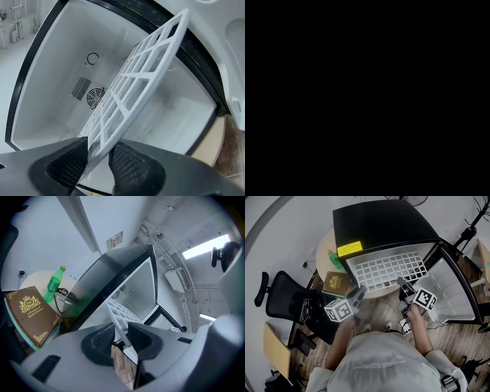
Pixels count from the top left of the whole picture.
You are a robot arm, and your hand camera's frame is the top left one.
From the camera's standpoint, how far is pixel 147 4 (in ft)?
0.275

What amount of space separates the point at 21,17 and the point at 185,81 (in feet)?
8.325

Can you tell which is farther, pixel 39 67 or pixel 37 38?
pixel 39 67

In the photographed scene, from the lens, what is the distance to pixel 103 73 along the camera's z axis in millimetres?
348

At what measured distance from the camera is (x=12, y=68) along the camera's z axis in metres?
0.837

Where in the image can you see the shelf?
[142, 79]

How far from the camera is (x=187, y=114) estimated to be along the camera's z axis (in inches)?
11.27

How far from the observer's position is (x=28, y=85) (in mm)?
130

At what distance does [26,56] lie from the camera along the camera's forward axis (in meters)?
0.112

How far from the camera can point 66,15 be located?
121mm

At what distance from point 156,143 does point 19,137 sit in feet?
1.423

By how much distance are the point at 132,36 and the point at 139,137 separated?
0.387 m

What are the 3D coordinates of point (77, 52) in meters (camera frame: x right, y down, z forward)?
(-0.141, -0.149, 0.269)

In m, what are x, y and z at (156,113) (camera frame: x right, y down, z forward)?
(0.144, 0.065, 0.413)

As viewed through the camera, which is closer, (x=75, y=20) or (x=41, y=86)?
(x=75, y=20)

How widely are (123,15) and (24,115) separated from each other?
0.962 ft

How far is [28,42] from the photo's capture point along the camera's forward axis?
1187 millimetres

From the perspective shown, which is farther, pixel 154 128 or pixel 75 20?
pixel 154 128
